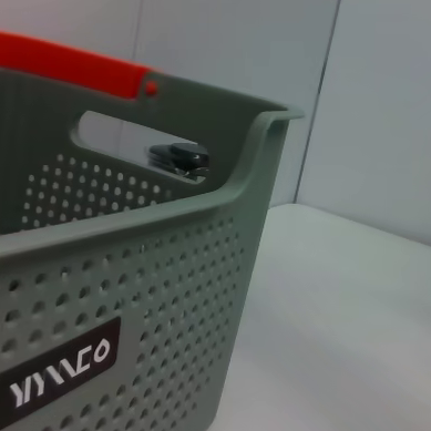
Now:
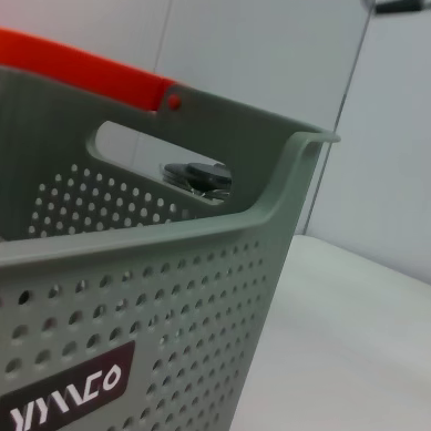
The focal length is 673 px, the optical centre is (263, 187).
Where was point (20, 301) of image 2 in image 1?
[10, 289]
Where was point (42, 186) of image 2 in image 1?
[31, 177]
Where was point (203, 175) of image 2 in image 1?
[186, 155]
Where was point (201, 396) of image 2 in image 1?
[189, 361]
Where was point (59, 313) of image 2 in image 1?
[46, 296]
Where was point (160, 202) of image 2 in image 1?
[144, 184]
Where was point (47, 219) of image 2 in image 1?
[38, 209]
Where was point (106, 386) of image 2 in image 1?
[97, 358]
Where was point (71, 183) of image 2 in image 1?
[58, 172]
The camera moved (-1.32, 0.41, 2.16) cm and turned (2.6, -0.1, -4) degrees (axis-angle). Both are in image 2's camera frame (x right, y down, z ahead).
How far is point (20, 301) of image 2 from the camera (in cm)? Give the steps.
In image 1: (10, 289)
Lens distortion: small
With the camera's turn undone = (10, 289) rotated by (-2.6, 0.1, 4) degrees = (2, 302)
Parallax in x = 2 - 20 = -18 px
Pixels from centre = 2 - 263 = -261 px
Depth = (focal length × move right - pixels from centre × move ahead) / parallax = (673 × (-1.32) - (-261) × 2.16) / (-18) = (-888.36 - (-563.76)) / (-18) = -324.6 / (-18) = 18.0 cm
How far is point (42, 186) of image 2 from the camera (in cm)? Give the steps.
In image 1: (31, 177)
Lens distortion: small
With the camera's turn undone = (31, 177) rotated by (-2.6, 0.1, 4) degrees = (33, 191)
Parallax in x = 33 - 42 = -9 px, too small to triangulate
Depth by eye ≈ 44.9 cm
